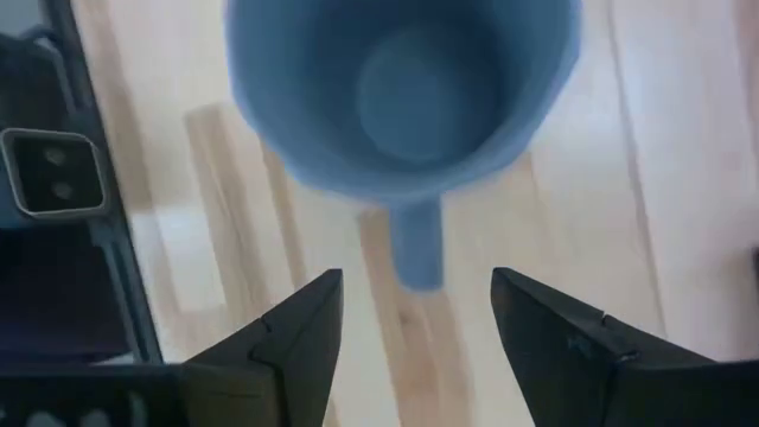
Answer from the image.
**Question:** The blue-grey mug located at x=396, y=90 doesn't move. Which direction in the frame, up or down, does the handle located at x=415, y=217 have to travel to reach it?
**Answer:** Up.

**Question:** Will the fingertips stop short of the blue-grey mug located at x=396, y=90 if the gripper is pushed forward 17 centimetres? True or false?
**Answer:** False.

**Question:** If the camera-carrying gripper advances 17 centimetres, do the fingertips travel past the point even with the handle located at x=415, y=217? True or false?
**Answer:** True.

